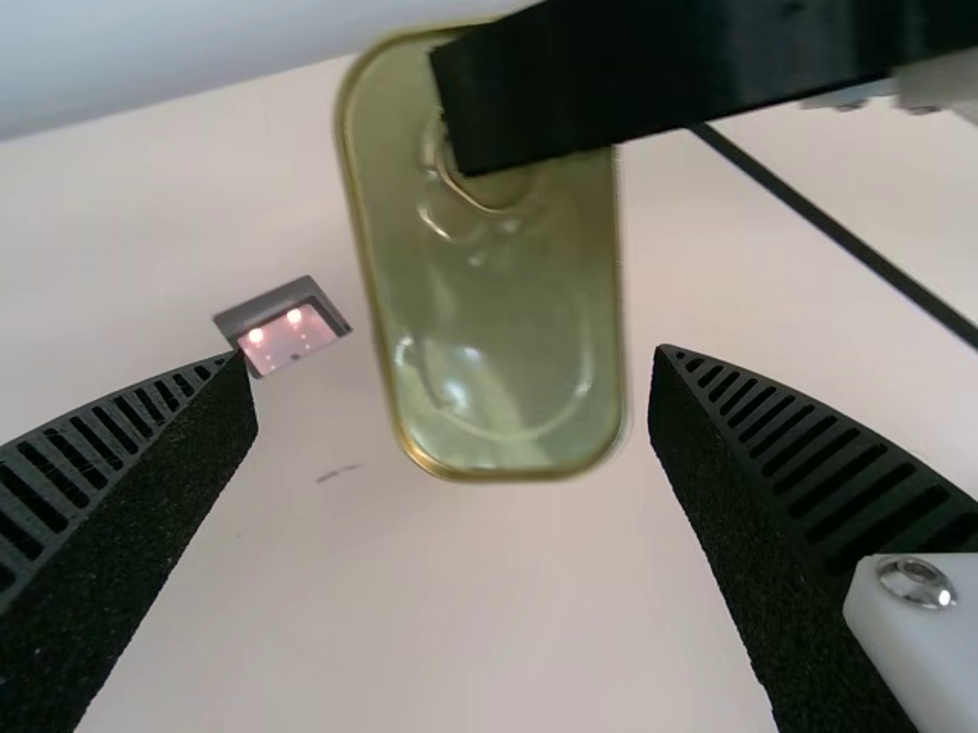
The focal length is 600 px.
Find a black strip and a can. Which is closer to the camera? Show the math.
Black strip: pixel (752, 167), depth ≈ 51.1 cm
Can: pixel (491, 271), depth ≈ 14.2 cm
Depths: 14.2 < 51.1
Answer: can
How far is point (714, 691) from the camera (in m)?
0.28
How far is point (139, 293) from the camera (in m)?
0.34
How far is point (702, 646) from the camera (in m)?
0.29
